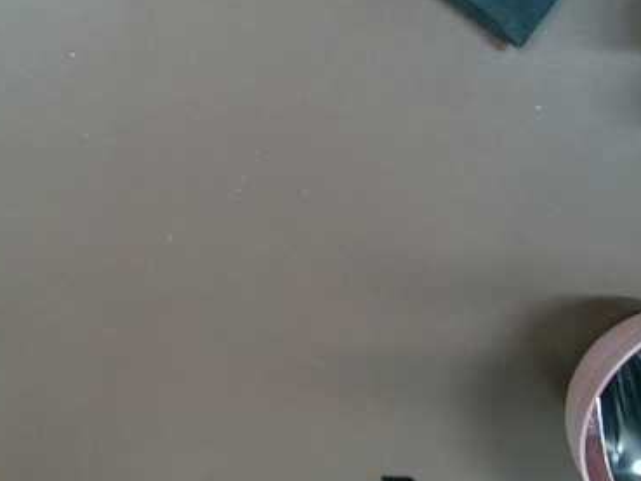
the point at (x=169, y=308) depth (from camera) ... 56.3 centimeters
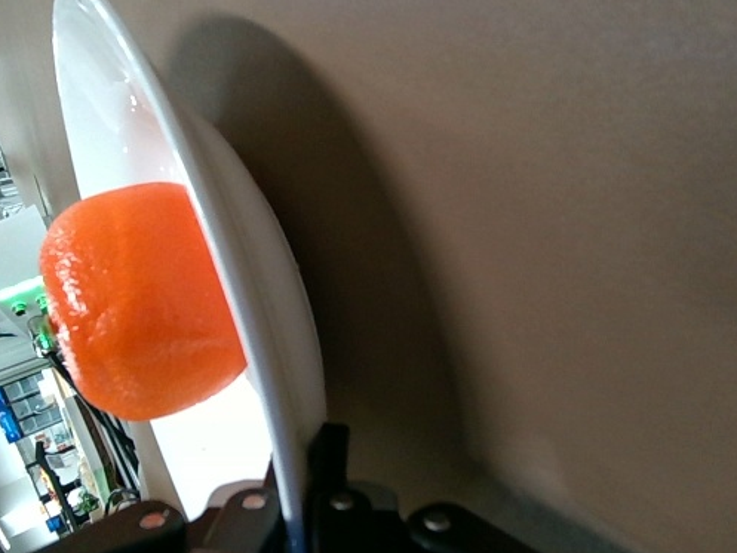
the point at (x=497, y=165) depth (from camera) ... 9.7 centimeters
